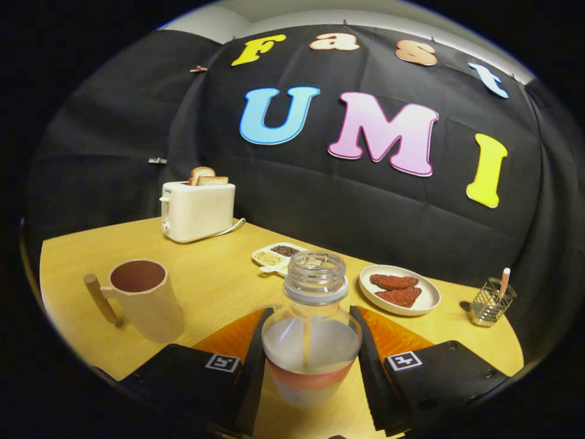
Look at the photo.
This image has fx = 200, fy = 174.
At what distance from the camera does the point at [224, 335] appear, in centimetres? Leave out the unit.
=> 9.4
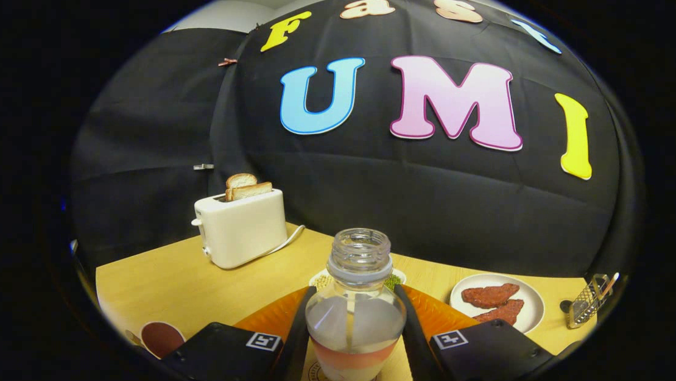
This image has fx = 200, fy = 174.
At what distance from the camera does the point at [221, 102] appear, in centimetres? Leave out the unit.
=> 86.0
